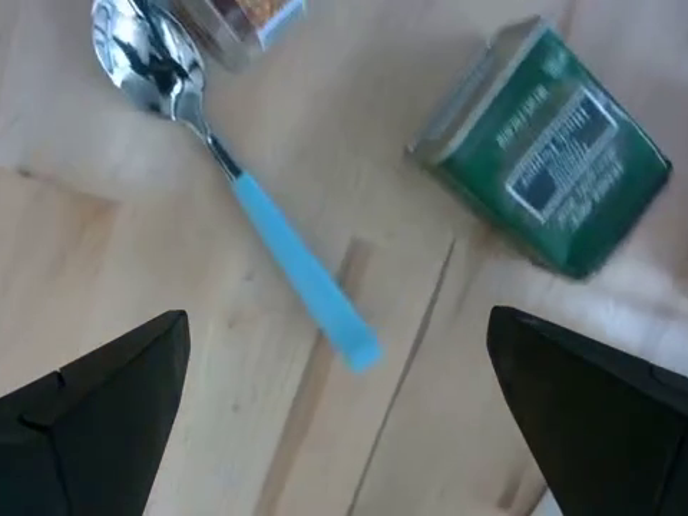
viewer distance to the green box at (543, 144): 16.0 centimeters.
the green box at (543, 144) grasp width: 5.8 centimeters.
the green box at (543, 144) len: 8.3 centimeters.
the blue-handled spoon at (265, 235) range from camera: 17.3 centimeters.
the green box at (543, 144) to the blue-handled spoon at (265, 235) dist: 10.2 centimeters.
